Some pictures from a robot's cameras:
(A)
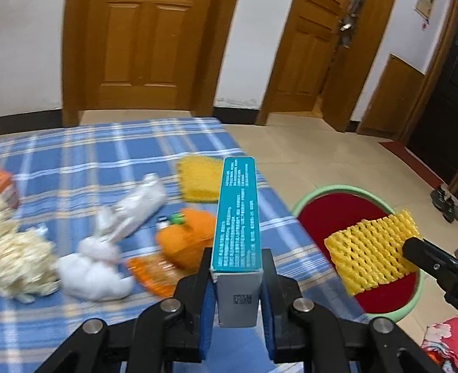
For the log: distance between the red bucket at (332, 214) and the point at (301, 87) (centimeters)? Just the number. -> 204.6
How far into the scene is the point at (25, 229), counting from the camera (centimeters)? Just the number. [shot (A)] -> 21.5
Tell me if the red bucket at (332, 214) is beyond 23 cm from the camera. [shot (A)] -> Yep
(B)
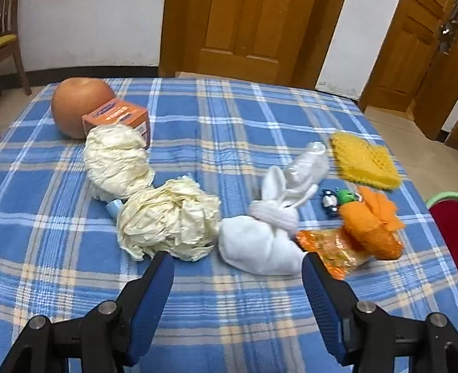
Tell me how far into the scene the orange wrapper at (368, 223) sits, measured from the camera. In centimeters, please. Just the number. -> 16.7
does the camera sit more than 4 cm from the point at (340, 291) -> Yep
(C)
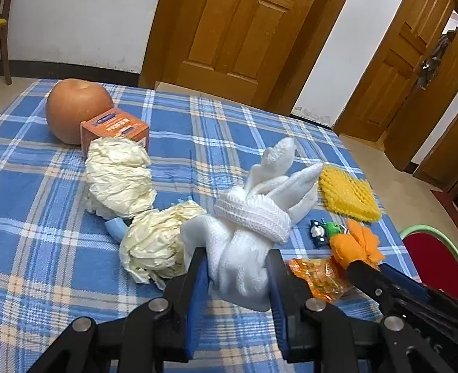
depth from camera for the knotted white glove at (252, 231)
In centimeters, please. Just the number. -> 11.1
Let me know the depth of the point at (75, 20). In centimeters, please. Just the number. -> 108.1
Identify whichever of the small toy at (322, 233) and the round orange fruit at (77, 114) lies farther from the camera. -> small toy
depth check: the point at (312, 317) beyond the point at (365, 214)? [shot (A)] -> Nope
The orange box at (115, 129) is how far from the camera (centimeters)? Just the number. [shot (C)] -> 20.4
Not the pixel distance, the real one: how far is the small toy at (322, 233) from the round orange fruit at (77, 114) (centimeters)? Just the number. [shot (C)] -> 26.1
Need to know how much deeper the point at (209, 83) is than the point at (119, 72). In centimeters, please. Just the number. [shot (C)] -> 33.1
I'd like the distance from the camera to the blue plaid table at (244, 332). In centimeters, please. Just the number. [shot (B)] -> 14.9
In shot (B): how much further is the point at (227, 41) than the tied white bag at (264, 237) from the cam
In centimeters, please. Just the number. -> 134.8
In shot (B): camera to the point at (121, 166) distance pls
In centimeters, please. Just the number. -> 17.1
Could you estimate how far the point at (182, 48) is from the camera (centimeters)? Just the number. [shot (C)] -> 151.1
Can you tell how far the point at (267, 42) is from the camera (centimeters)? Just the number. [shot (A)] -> 147.2
